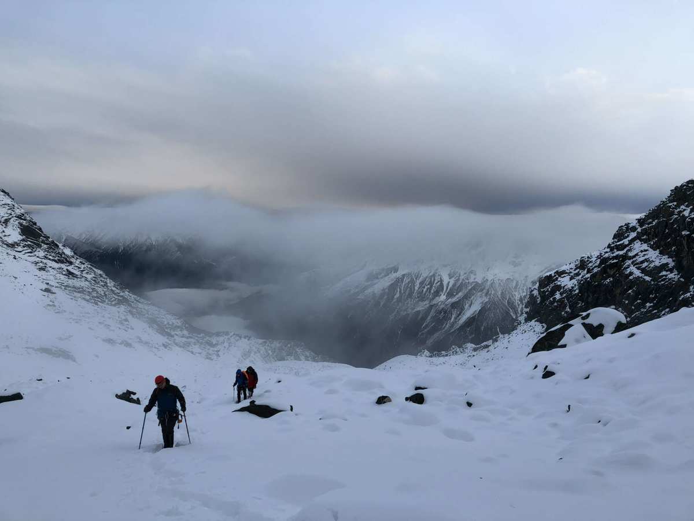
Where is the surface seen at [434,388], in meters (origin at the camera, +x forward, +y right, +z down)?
(18.17, 3.78, 5.54)

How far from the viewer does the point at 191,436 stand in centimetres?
1312

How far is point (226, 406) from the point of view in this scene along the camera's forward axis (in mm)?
18703

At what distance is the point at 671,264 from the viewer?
2362 inches

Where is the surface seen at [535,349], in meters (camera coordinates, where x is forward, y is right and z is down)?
(30.28, 13.67, 6.43)

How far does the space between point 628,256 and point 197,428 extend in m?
76.0

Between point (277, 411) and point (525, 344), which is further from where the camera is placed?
point (525, 344)

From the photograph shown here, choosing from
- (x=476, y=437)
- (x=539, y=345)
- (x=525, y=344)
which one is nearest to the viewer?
(x=476, y=437)

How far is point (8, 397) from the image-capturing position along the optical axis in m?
16.3

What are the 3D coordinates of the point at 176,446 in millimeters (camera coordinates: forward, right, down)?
(11727, -4792, 5197)

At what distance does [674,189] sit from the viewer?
63406mm

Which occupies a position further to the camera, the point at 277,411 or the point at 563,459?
the point at 277,411

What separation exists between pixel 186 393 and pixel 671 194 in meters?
73.2

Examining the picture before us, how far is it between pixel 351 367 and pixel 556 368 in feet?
52.9

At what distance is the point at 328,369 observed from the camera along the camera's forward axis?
84.4 feet

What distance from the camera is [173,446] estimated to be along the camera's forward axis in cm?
1161

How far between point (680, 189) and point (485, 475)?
7292 cm

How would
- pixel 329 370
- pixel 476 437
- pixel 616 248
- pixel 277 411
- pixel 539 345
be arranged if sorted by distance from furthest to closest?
pixel 616 248, pixel 539 345, pixel 329 370, pixel 277 411, pixel 476 437

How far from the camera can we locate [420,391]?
17.3 m

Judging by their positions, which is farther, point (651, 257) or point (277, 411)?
point (651, 257)

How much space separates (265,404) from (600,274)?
71.7m

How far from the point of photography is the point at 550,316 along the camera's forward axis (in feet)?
247

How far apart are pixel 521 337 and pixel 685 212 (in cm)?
2933
